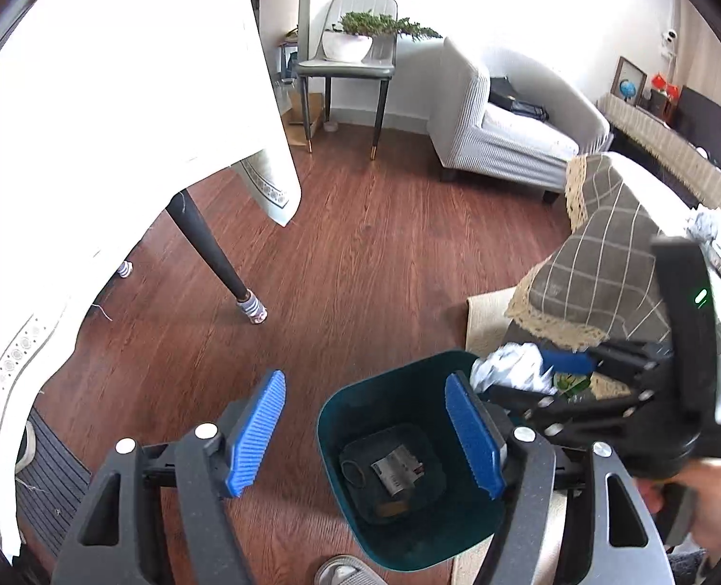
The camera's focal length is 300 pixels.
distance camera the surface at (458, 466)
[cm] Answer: Looks like 43.2cm.
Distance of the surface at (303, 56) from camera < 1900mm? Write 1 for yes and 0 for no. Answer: 1
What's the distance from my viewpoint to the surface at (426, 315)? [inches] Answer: I'd say 28.2in.
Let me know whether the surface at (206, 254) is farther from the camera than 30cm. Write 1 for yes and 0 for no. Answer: 1
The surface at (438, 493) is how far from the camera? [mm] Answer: Somewhere near 444mm.
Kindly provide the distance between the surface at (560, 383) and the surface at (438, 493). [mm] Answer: Best guess: 305mm.
